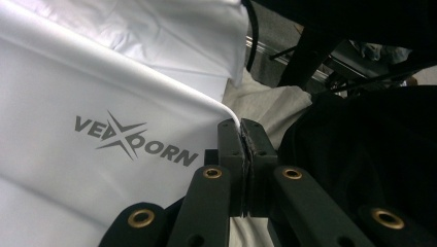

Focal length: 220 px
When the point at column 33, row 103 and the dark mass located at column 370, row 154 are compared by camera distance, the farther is the dark mass located at column 370, row 154.
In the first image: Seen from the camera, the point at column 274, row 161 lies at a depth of 81 millimeters.
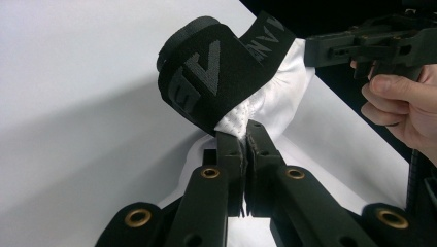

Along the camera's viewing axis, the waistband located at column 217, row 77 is 98 millimeters out.
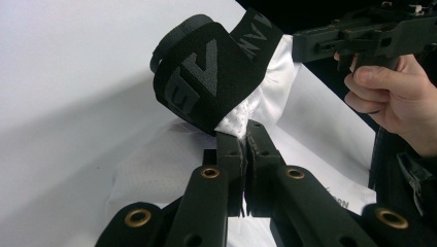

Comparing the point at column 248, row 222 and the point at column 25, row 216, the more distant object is the point at column 248, row 222.
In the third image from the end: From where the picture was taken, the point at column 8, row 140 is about 142 millimeters away.
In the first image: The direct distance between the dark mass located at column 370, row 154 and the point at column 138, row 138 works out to 256 millimeters.
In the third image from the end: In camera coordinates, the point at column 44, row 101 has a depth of 158 millimeters.
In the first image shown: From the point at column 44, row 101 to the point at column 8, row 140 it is 33 millimeters.
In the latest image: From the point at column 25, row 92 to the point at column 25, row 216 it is 91 millimeters.
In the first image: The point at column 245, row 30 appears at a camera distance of 299 millimeters.
